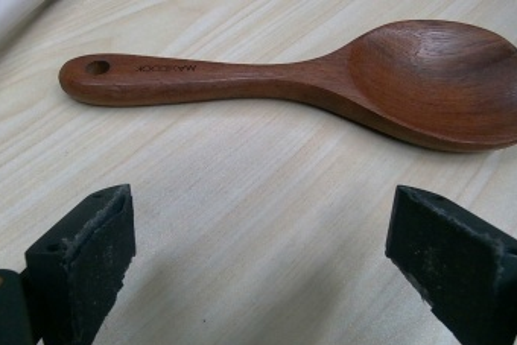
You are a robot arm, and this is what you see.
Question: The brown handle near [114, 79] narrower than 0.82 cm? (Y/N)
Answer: N.

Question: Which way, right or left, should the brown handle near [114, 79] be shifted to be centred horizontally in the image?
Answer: Right.

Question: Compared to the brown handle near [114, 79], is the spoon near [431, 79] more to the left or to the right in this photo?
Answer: Right.

